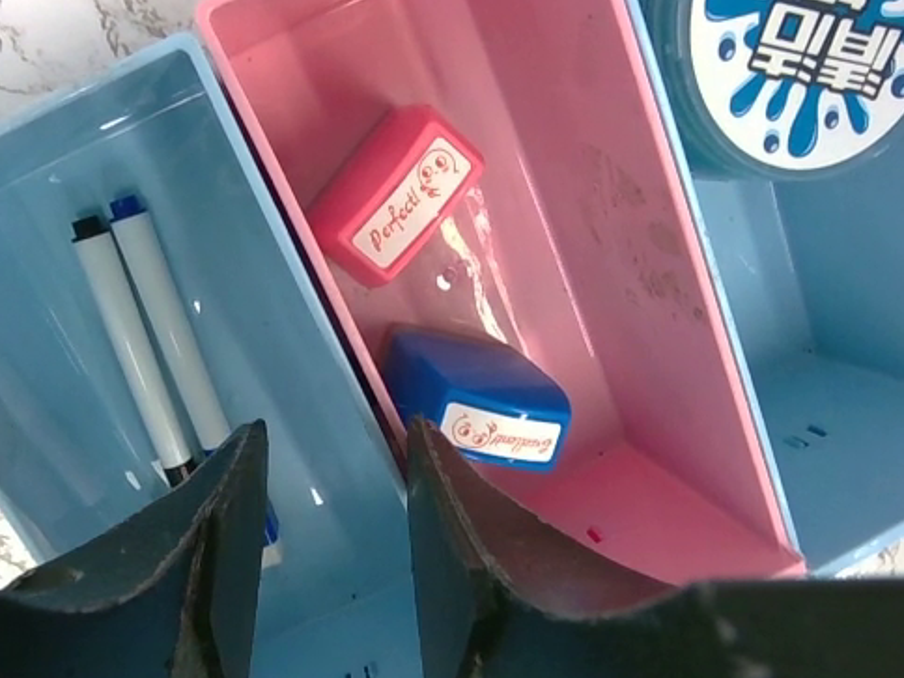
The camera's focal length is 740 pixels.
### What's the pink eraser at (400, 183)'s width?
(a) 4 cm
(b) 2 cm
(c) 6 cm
a

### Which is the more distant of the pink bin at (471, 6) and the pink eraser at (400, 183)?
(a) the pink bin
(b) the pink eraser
a

